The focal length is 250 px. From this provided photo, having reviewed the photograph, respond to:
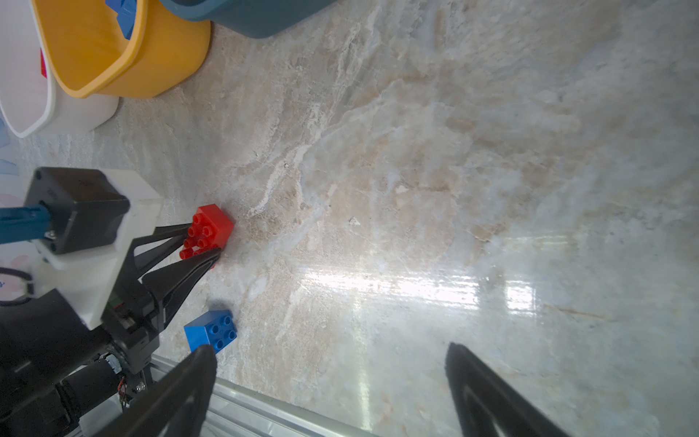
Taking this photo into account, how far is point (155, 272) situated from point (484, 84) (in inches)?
10.05

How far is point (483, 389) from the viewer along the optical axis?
72 millimetres

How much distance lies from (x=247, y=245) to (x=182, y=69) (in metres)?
0.160

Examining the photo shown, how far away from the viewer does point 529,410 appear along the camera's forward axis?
60 millimetres

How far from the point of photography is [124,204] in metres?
0.129

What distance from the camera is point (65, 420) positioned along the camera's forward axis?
356 mm

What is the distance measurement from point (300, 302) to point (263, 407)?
0.477ft

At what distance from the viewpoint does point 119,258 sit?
5.70 inches

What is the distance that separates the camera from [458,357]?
0.087 m

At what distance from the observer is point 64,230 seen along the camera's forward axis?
118mm

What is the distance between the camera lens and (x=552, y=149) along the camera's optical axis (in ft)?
0.436

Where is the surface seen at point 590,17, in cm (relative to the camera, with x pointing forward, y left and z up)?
(11.9, -12.5, 9.1)

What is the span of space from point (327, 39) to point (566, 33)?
0.136 m

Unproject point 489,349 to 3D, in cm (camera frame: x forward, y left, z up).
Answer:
(16.4, -10.6, -8.3)

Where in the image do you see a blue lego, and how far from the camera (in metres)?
(211, 330), 0.253 metres

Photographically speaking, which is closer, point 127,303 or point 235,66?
point 127,303

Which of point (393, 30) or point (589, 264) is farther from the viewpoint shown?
point (393, 30)

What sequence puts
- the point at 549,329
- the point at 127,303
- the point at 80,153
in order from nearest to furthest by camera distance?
the point at 549,329 → the point at 127,303 → the point at 80,153
